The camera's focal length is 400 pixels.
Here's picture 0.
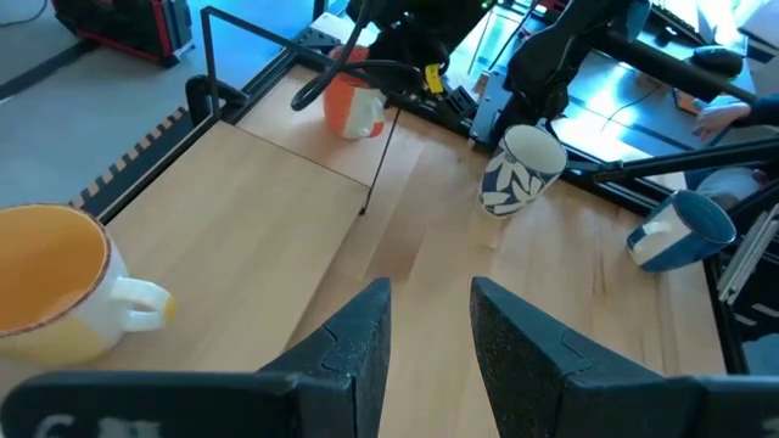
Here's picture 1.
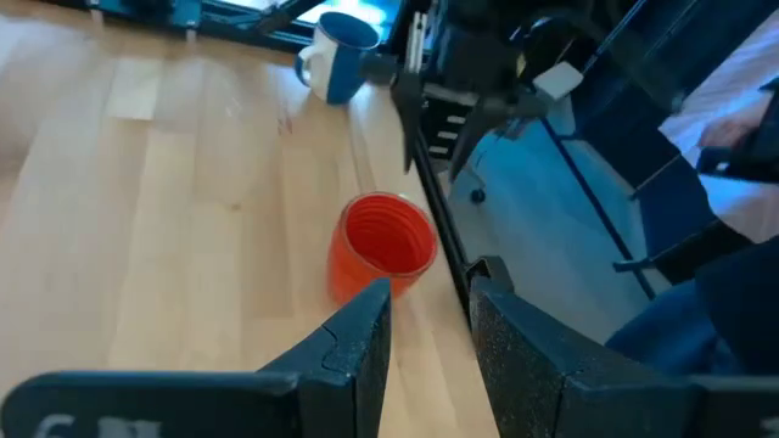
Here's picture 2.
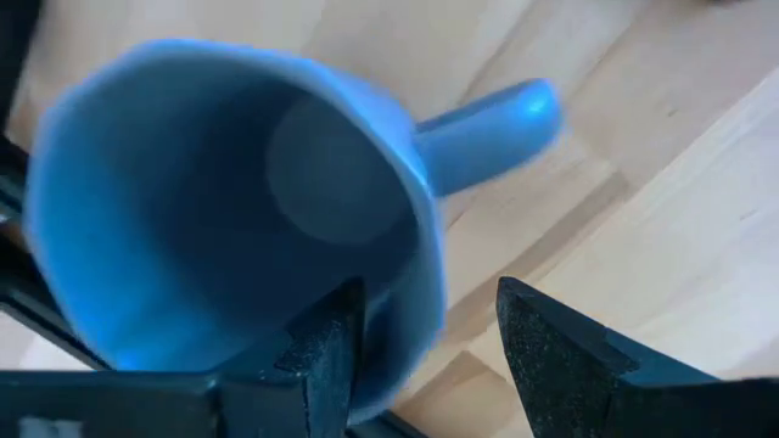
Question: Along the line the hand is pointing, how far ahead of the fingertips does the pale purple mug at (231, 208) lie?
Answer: about 0.043m

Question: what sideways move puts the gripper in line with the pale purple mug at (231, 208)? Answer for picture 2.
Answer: 0.071m left

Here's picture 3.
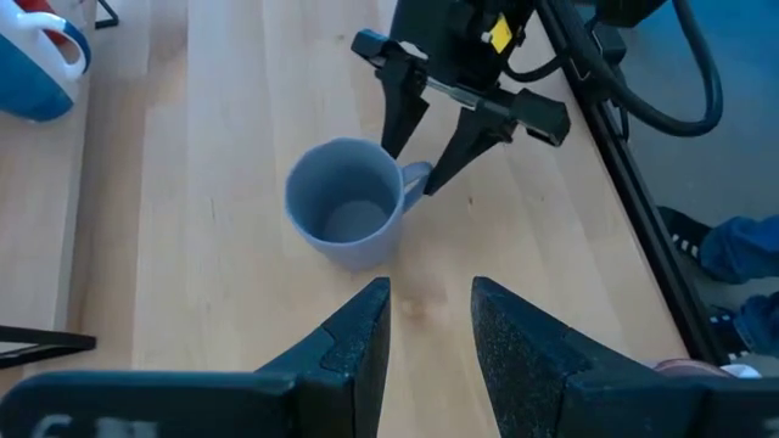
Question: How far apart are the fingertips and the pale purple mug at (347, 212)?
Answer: about 0.273m

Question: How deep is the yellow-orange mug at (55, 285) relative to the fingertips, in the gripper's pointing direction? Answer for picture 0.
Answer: about 0.133m

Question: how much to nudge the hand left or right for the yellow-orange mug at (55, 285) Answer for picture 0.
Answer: 0.236m left

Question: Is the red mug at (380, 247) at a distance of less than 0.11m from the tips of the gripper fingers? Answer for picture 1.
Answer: no

